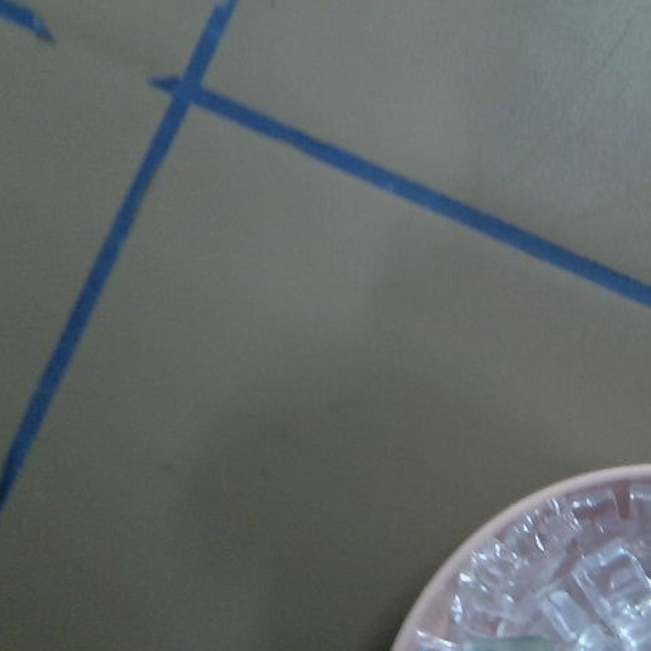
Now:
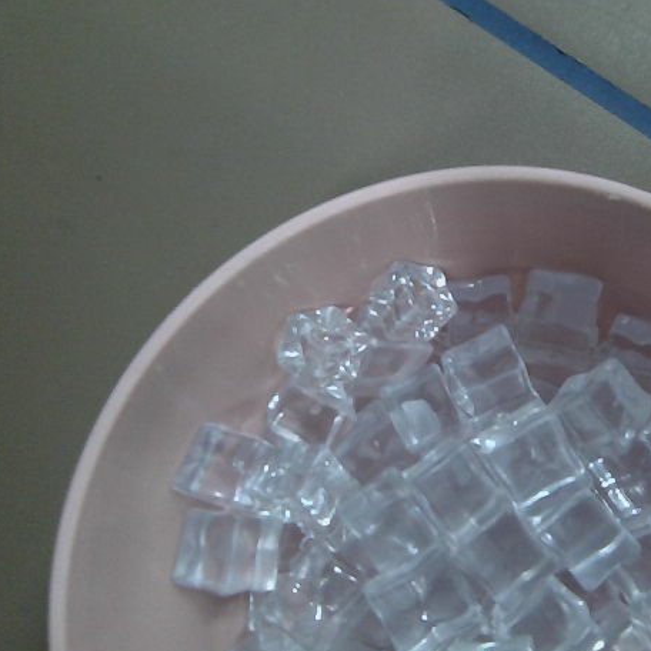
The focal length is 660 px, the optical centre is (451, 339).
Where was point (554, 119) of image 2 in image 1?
[621, 331]
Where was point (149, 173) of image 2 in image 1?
[321, 425]
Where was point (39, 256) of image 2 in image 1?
[252, 501]
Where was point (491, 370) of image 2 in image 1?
[615, 574]
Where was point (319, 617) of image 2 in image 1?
out of view
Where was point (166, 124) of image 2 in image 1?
[328, 386]
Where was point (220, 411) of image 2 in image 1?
[425, 628]
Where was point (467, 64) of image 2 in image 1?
[546, 300]
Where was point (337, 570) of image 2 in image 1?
out of view
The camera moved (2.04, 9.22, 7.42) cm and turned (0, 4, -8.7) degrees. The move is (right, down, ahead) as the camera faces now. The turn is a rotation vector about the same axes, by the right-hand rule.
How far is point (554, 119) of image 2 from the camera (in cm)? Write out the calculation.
Match in image 1: (621, 331)
Lens distortion: small
Corrected for the turn = (621, 331) rotated by (0, -4, 8.7) degrees = (572, 353)
Disparity in y = 353 - 119 = 234 px
Pixels from centre = 353 - 339 = 14 px
Depth = (focal length · move down - pixels from centre · move ahead) / disparity = (660 · 9.22 - 14 · 7.42) / 234 = (6085.2 - 103.88) / 234 = 5981.32 / 234 = 25.6 cm
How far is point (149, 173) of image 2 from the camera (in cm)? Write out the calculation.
Match in image 1: (321, 425)
Lens distortion: small
Corrected for the turn = (321, 425) rotated by (0, -4, 8.7) degrees = (261, 402)
Disparity in y = 402 - 173 = 229 px
Pixels from centre = 402 - 339 = 63 px
Depth = (focal length · move down - pixels from centre · move ahead) / disparity = (660 · 9.22 - 63 · 7.42) / 229 = (6085.2 - 467.46) / 229 = 5617.74 / 229 = 24.5 cm
